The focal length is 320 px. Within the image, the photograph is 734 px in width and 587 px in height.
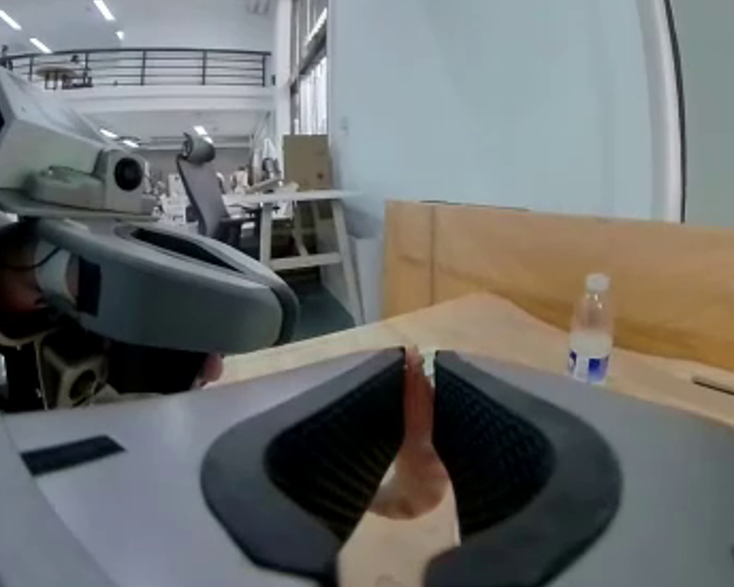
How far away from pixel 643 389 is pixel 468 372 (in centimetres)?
59.2

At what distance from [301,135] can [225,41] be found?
4802mm

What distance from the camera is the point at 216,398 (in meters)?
0.08

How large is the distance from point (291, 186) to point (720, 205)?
7.540 feet

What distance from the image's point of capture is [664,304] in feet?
1.66

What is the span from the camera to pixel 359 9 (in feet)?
5.11

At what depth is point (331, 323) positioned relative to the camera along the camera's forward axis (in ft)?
6.54

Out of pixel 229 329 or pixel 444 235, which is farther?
pixel 444 235

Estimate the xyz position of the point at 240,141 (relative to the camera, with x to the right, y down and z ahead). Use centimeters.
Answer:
(-255.4, -275.9, 567.6)

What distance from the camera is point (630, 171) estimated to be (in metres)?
0.52

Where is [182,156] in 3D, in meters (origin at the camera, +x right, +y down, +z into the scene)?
(-1.118, -0.729, 1.704)

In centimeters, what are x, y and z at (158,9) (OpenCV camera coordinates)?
(-413.8, -468.9, 402.3)

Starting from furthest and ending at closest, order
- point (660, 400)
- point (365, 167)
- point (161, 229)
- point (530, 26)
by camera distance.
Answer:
point (365, 167)
point (530, 26)
point (660, 400)
point (161, 229)

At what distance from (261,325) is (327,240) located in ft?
7.67

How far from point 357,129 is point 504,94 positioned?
4.216 ft

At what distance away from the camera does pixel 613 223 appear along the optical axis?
1.870 feet

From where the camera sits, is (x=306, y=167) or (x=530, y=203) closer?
(x=530, y=203)

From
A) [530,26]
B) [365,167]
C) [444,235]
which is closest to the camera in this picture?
[530,26]

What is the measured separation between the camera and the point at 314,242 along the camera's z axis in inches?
97.38

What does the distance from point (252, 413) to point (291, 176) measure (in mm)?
2422

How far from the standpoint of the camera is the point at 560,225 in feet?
2.30

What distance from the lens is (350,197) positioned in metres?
2.14

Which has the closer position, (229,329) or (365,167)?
(229,329)
